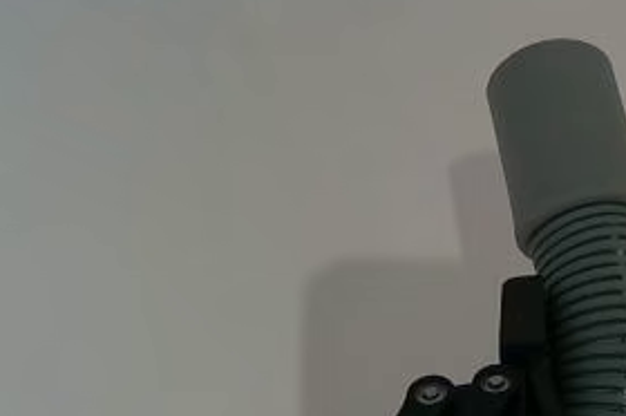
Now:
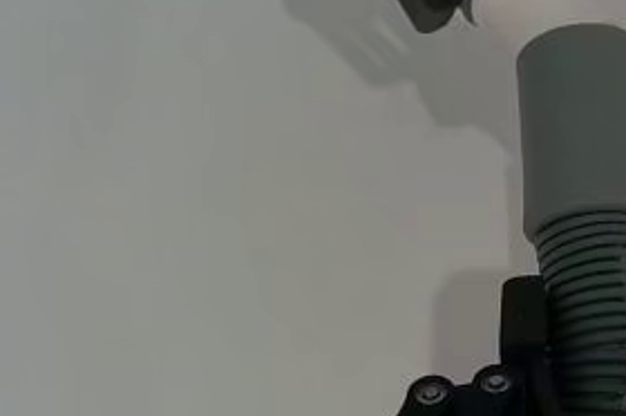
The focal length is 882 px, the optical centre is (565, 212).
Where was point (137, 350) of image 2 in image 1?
out of view
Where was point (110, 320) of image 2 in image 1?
out of view
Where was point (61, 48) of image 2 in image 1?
out of view
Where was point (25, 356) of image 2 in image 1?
out of view
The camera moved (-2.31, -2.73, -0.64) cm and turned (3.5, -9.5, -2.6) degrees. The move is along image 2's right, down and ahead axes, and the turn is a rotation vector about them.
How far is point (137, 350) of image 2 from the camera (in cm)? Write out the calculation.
In image 1: out of view, so can't triangulate
Estimated depth ≈ 23.2 cm
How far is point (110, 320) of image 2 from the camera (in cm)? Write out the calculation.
In image 1: out of view, so can't triangulate
Estimated depth ≈ 23.5 cm
